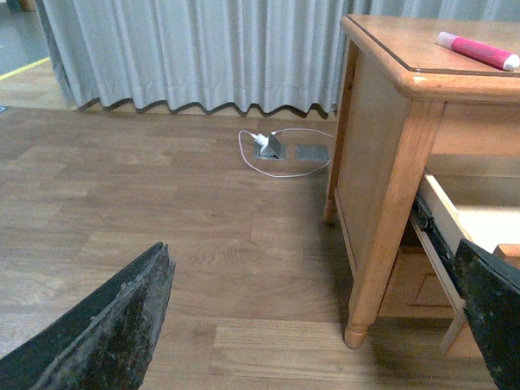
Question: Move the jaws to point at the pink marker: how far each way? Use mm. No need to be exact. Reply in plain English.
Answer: About 219 mm to the right and 10 mm up.

